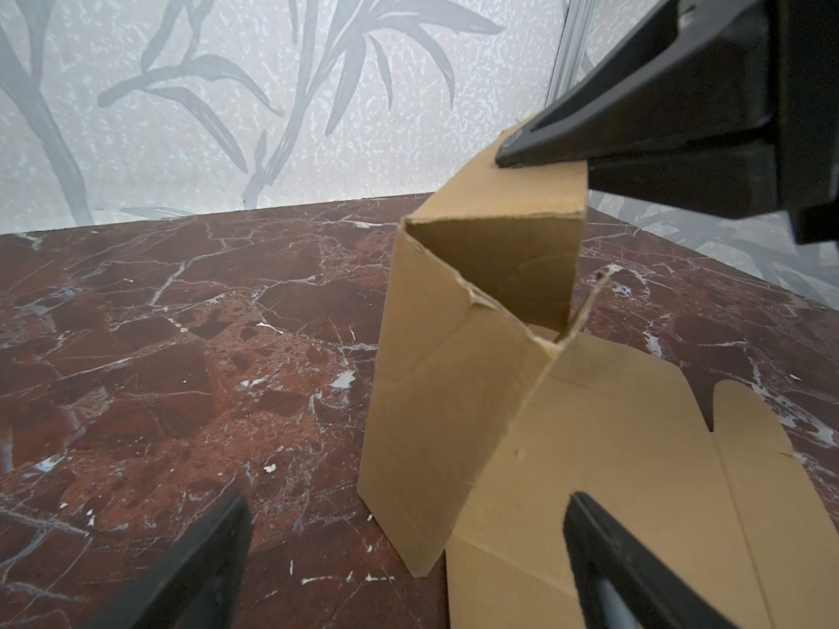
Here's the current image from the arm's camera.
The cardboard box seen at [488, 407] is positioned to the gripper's right.
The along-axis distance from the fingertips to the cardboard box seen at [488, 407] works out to 21 millimeters.
